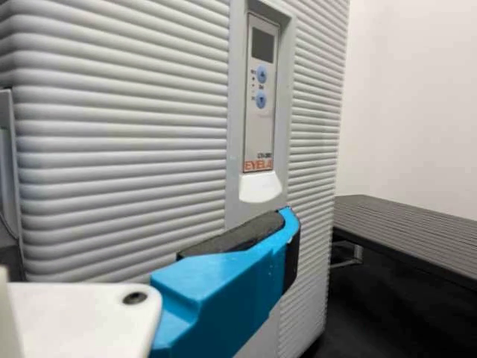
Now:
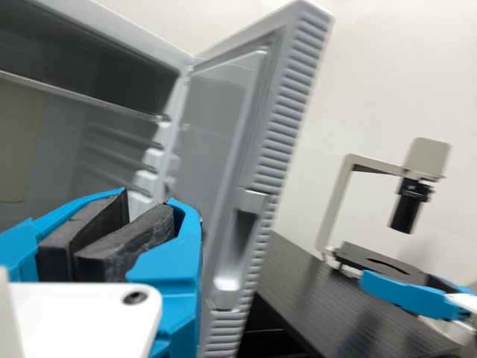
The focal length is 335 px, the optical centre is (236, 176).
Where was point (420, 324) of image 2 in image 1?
out of view
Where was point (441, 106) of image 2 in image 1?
out of view
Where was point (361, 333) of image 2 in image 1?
out of view
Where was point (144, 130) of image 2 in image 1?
hidden
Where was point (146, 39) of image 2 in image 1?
out of view
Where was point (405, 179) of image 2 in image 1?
out of view
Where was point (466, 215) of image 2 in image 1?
out of view
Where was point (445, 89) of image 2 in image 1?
out of view
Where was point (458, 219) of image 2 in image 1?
out of view
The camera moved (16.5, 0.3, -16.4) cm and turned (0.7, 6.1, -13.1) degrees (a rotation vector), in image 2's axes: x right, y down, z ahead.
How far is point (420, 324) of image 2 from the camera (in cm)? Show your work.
Same point in image 1: out of view, so can't triangulate
Depth ≈ 52.1 cm
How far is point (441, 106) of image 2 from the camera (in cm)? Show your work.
Same point in image 1: out of view, so can't triangulate
Depth ≈ 98.1 cm
